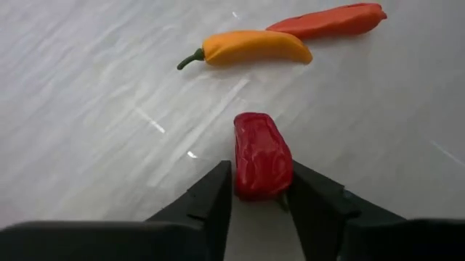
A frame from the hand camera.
In the real world, the longest dimension of the small red chilli @ column 261, row 146 is about three centimetres.
The true width of the small red chilli @ column 261, row 146 is two centimetres.
In camera coordinates, the orange chilli @ column 251, row 46 has a depth of eleven centimetres.
